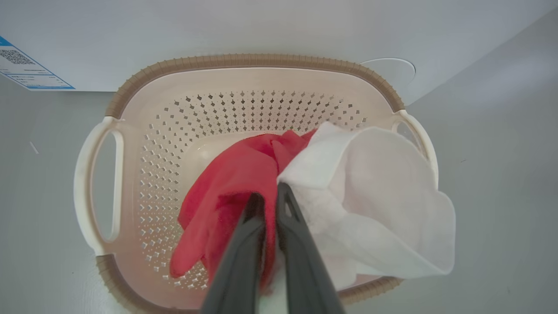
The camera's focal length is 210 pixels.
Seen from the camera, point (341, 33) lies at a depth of 0.210m.
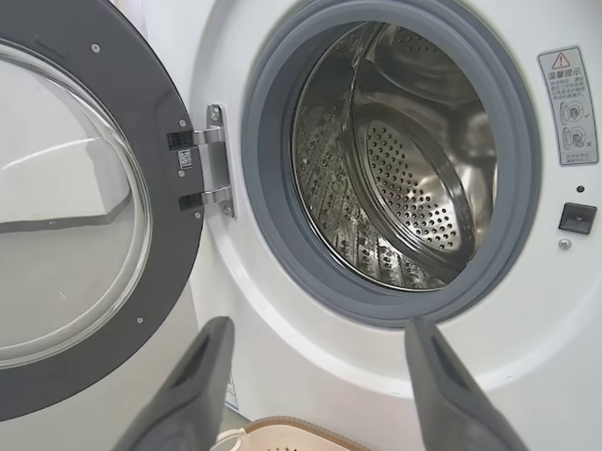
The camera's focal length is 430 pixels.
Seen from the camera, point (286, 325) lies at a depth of 0.578m.
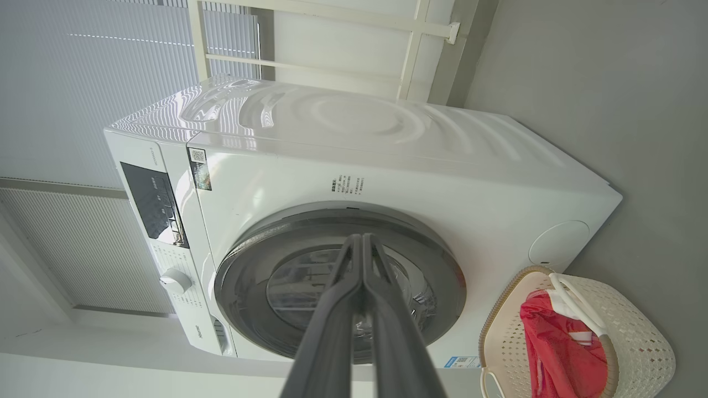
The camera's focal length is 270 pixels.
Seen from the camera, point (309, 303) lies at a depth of 0.601m.
